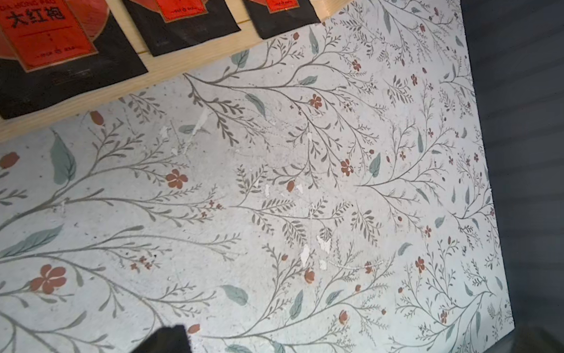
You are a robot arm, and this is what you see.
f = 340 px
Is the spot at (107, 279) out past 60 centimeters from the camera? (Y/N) N
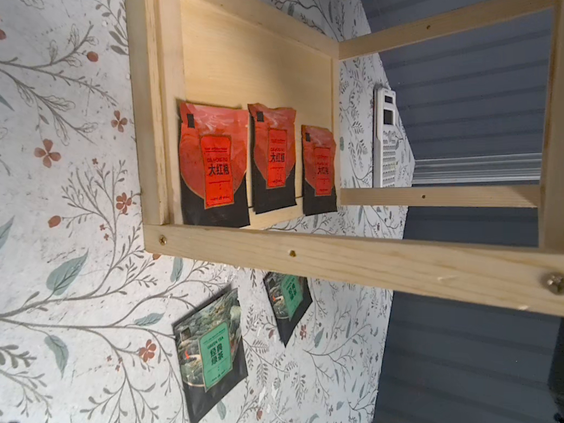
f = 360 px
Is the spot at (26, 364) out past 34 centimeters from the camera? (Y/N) N
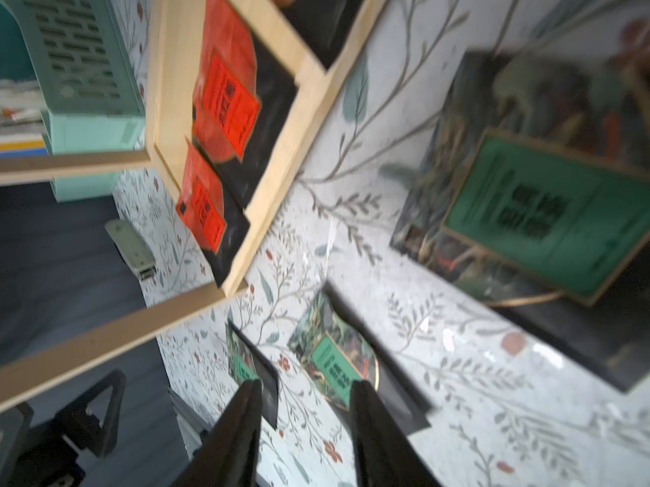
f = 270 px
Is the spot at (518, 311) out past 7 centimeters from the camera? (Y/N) Y
